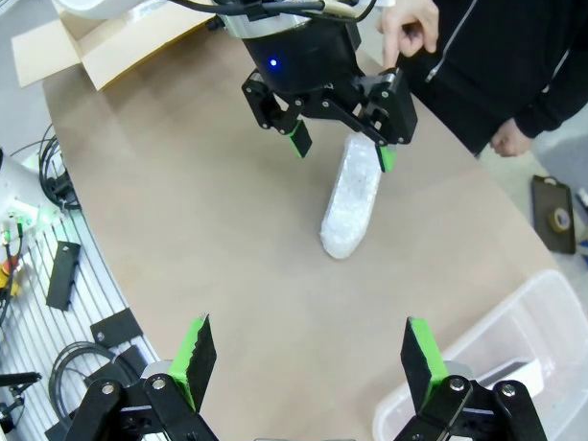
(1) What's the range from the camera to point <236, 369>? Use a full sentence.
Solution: The depth of point <236, 369> is 17.5 in.
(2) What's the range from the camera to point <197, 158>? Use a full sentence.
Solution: The depth of point <197, 158> is 21.7 in.
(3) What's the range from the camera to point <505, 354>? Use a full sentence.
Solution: The depth of point <505, 354> is 17.1 in.
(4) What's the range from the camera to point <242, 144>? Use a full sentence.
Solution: The depth of point <242, 144> is 21.9 in.
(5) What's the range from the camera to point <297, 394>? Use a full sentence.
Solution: The depth of point <297, 394> is 17.0 in.
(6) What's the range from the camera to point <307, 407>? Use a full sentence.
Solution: The depth of point <307, 407> is 16.7 in.
